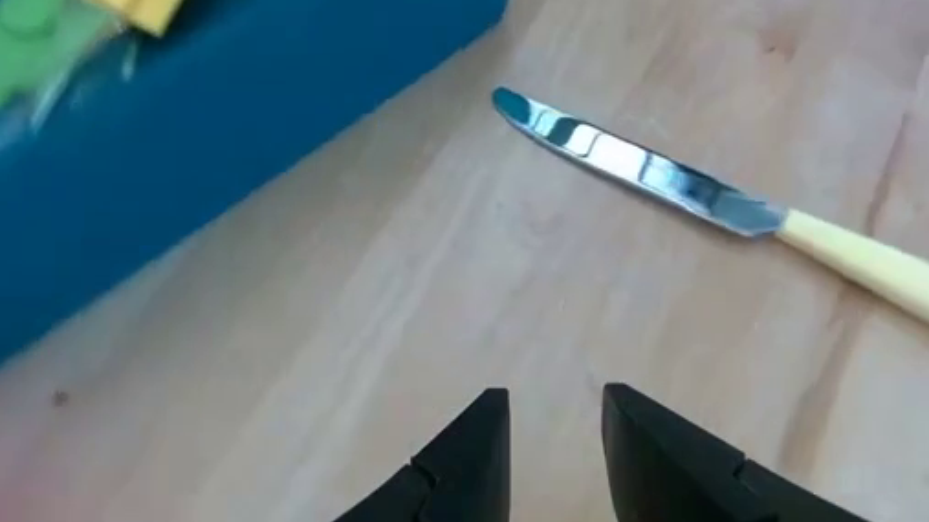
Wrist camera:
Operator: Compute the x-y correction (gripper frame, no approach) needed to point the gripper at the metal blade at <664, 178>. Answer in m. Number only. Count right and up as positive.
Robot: 0.046, 0.027
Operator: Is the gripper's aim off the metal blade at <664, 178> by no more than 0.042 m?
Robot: no
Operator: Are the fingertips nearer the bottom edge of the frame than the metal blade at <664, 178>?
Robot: yes
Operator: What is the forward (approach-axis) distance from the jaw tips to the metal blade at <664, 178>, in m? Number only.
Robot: 0.105
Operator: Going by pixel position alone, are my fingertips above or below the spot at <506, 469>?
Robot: above
